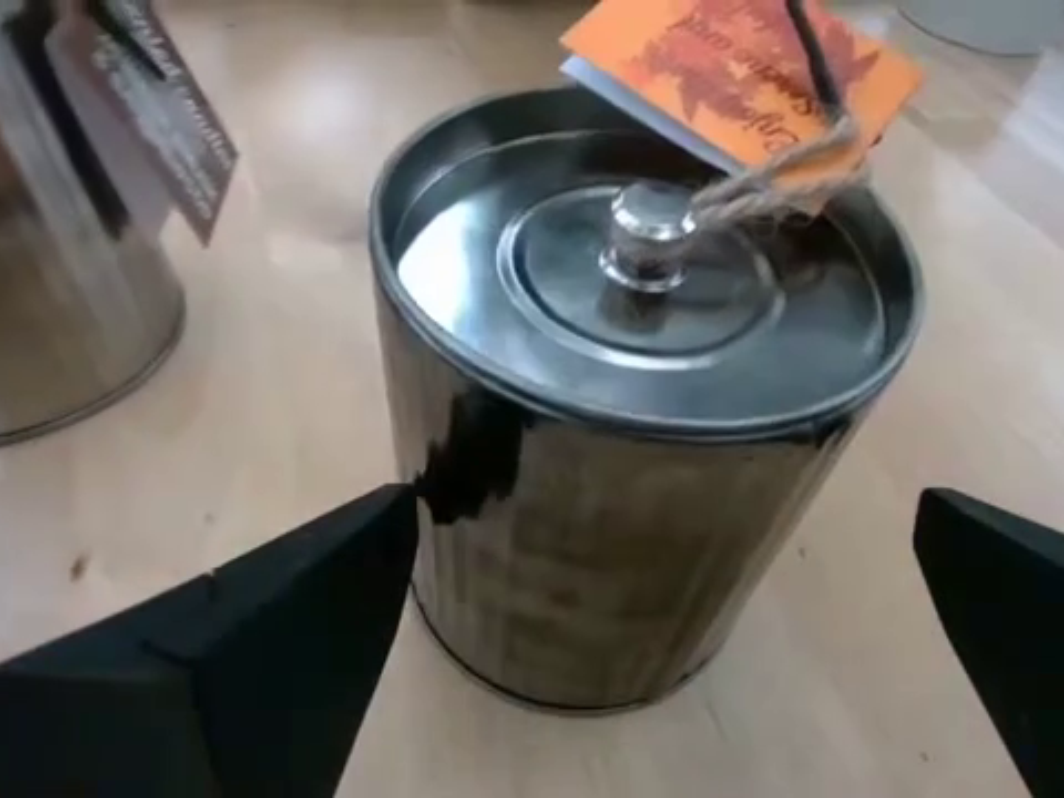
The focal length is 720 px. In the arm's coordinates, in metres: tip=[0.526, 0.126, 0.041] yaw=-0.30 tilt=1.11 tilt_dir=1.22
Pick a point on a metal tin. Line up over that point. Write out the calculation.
Metal tin: pixel (635, 375)
Where the gripper would land: (678, 517)
Offset right in the image ≈ -0.011 m
Offset up in the image ≈ -0.004 m
Image right, in the arm's axes = (cos(yaw), sin(yaw)) = (cos(-0.30), sin(-0.30)) = (0.955, -0.296)
Image up, in the arm's axes = (-sin(yaw), cos(yaw)) = (0.296, 0.955)
Move = offset right × image right + offset up × image up = -0.011 × (0.955, -0.296) + (-0.004) × (0.296, 0.955) = (-0.012, -0.001) m
Target = tip + move = (0.526, 0.126) + (-0.012, -0.001) = (0.514, 0.125) m
Distance to move = √((-0.012)² + (-0.001)²) = 0.012 m
Lined up already (within 0.02 m)? 0.012 < 0.02, so yes
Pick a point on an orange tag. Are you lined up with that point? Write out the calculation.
Orange tag: pixel (692, 63)
Where the gripper would land: (678, 517)
Offset right in the image ≈ -0.003 m
Offset up in the image ≈ 0.054 m
Image right, in the arm's axes = (cos(yaw), sin(yaw)) = (cos(-0.30), sin(-0.30)) = (0.955, -0.296)
Image up, in the arm's axes = (-sin(yaw), cos(yaw)) = (0.296, 0.955)
Move = offset right × image right + offset up × image up = -0.003 × (0.955, -0.296) + 0.054 × (0.296, 0.955) = (0.013, 0.052) m
Target = tip + move = (0.526, 0.126) + (0.013, 0.052) = (0.539, 0.178) m
Distance to move = √(0.013² + 0.052²) = 0.054 m
Lined up (within 0.02 m)? 0.054 ≥ 0.02, so no
